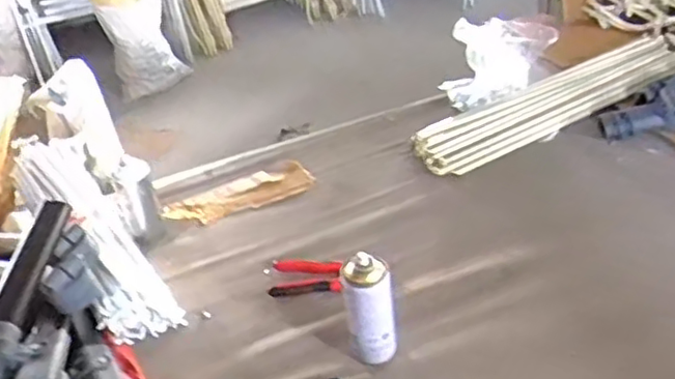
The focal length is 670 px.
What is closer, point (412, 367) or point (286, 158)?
point (412, 367)

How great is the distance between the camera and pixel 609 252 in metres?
1.09

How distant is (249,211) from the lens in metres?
1.31

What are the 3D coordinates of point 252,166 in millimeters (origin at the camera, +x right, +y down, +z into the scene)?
(-181, -50, 1423)

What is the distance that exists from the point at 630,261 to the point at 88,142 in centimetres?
117.5

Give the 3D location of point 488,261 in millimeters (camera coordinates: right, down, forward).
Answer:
(250, 119, 1100)

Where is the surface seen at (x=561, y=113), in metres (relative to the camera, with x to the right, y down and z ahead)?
(0.487, -0.166, 1.456)

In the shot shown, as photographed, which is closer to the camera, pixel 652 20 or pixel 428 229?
pixel 428 229

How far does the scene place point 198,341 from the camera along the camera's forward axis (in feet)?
3.50

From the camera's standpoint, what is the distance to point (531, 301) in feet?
3.38

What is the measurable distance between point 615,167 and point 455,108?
38.5 cm

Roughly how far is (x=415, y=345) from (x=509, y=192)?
0.42 metres

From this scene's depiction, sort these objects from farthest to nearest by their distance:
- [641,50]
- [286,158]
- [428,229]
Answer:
[641,50] > [286,158] > [428,229]

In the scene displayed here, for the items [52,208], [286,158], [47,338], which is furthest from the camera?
[286,158]

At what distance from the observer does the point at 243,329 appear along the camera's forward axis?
1.08m

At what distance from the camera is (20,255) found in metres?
0.96

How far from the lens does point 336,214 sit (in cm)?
130.4

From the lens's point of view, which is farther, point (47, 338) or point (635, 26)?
point (635, 26)

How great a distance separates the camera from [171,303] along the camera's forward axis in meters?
1.09

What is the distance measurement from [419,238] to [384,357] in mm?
282

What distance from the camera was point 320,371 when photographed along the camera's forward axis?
0.97 metres

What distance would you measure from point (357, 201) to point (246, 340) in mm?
393

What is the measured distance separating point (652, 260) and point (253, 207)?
720 millimetres
